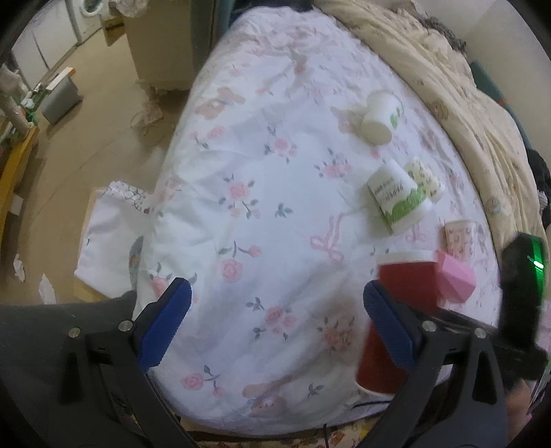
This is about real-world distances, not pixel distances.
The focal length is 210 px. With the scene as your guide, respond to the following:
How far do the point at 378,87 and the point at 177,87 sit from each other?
0.740 metres

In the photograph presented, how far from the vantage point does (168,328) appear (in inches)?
3.03

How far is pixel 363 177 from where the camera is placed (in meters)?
0.275

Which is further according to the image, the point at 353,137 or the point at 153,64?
the point at 153,64

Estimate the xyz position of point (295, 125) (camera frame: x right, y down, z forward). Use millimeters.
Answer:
(26, -130, 268)

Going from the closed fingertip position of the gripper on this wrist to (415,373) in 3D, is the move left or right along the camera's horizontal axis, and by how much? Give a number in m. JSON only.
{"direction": "right", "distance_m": 0.046}

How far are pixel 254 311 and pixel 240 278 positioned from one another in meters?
0.035

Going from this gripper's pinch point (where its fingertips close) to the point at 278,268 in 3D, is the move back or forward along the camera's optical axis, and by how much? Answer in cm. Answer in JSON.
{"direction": "forward", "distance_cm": 7.5}

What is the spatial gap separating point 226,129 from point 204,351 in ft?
0.739

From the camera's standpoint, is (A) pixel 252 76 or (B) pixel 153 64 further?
(B) pixel 153 64

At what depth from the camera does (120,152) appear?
655 millimetres

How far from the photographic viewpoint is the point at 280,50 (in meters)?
0.312

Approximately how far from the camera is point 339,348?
0.198 metres

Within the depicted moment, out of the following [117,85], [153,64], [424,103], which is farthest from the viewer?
[117,85]

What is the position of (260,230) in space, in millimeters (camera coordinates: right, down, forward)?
(-16, 9, 209)

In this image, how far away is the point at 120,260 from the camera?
44.2 cm

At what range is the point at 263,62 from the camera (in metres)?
0.282

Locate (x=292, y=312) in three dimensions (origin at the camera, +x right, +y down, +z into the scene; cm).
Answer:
(1.6, 9.1, 19.8)

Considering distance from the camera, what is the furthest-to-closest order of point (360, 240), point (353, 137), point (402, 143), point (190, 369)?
1. point (402, 143)
2. point (353, 137)
3. point (360, 240)
4. point (190, 369)

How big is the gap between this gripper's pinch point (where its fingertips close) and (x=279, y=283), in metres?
0.076

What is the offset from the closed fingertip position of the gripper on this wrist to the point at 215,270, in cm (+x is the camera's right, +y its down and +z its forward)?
(-5.3, 0.8, 4.7)

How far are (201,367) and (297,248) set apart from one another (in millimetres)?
152

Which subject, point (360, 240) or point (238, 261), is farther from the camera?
point (360, 240)

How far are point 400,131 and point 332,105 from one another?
0.158 metres

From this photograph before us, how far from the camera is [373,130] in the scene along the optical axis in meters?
0.279

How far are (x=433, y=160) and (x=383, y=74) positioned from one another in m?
0.250

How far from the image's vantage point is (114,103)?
0.689 metres
